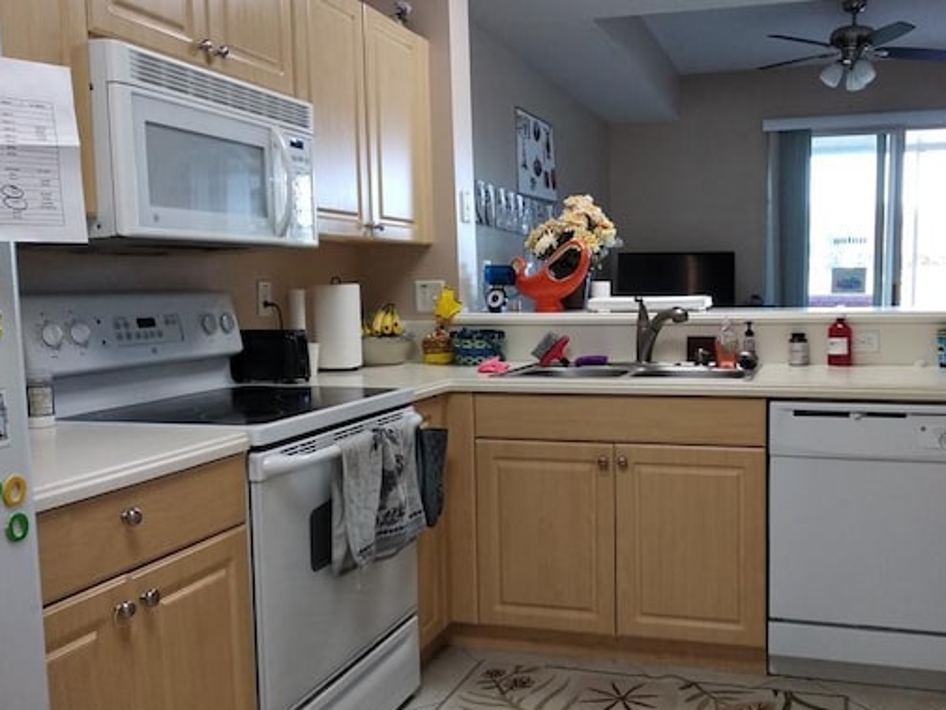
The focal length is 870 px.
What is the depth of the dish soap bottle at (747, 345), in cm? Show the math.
Endpoints: (751, 322), (746, 370)
Actual span ~ 15.6 cm
Span in the image = sqrt((751 - 746)**2 + (370 - 322)**2) = 48 px
Depth = focal length * actual span / span in the image = 870 * 15.6 / 48 = 282.8 cm
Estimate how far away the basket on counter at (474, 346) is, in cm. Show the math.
Endpoints: (452, 345), (504, 345)
Actual span ~ 18.0 cm
Span in the image = 504 - 452 = 52 px
Depth = focal length * actual span / span in the image = 870 * 18.0 / 52 = 301.2 cm
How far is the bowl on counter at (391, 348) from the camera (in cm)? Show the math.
Endpoints: (362, 350), (413, 350)
Actual span ~ 17.4 cm
Span in the image = 413 - 362 = 51 px
Depth = focal length * actual span / span in the image = 870 * 17.4 / 51 = 296.8 cm
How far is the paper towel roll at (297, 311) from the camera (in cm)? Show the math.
Endpoints: (296, 288), (297, 330)
Actual span ~ 12.8 cm
Span in the image = sqrt((297 - 296)**2 + (330 - 288)**2) = 42 px
Depth = focal length * actual span / span in the image = 870 * 12.8 / 42 = 265.1 cm
